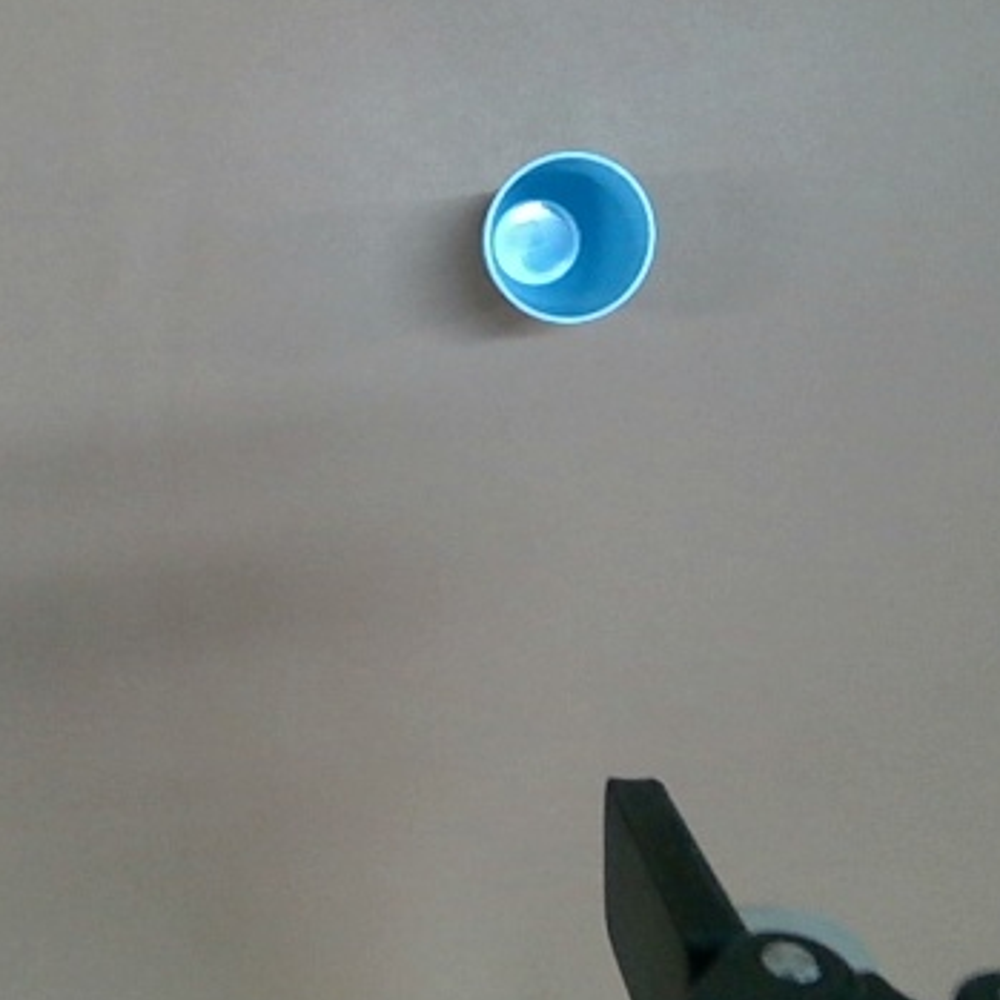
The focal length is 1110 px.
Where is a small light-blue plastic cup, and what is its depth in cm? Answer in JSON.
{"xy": [568, 227], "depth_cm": 60.5}
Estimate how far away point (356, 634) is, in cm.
64.5
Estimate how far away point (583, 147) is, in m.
0.611
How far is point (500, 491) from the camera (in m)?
0.633
